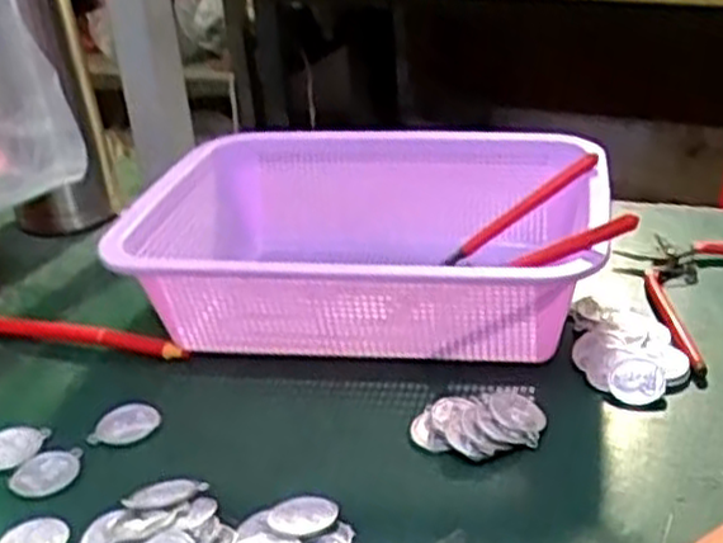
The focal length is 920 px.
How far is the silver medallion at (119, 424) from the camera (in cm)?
46.5
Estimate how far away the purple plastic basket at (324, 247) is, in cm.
54.9
